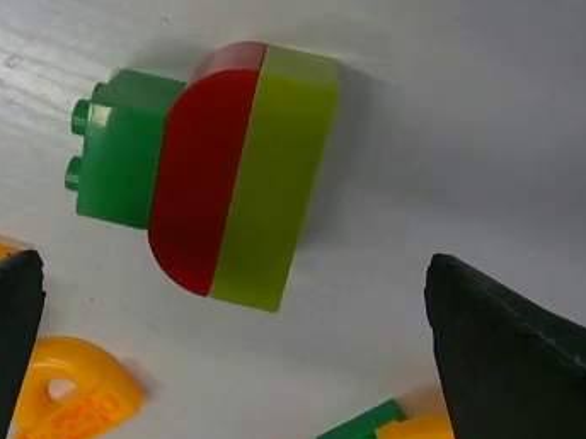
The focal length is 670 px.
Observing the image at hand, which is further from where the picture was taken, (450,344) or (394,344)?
(394,344)

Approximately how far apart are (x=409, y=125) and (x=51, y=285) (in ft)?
0.41

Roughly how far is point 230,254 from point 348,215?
0.04 m

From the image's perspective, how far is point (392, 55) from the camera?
0.590 ft

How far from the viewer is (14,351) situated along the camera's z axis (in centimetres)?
13.3

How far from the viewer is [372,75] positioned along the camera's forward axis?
0.18 m

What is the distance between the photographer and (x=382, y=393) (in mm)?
231

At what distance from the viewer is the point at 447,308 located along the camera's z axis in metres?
0.14

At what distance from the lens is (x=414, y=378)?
0.23m

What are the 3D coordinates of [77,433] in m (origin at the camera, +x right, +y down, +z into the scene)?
(-0.074, 0.074, 0.230)

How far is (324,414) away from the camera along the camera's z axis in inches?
9.28

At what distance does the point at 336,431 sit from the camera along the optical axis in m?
0.24

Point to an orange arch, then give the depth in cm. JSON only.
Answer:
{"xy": [72, 402], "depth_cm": 22.7}

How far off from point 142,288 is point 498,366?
13.4 centimetres

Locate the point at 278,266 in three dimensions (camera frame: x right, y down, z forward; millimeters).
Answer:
(-4, 12, 174)

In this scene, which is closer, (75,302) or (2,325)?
(2,325)

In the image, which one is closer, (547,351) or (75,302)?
(547,351)
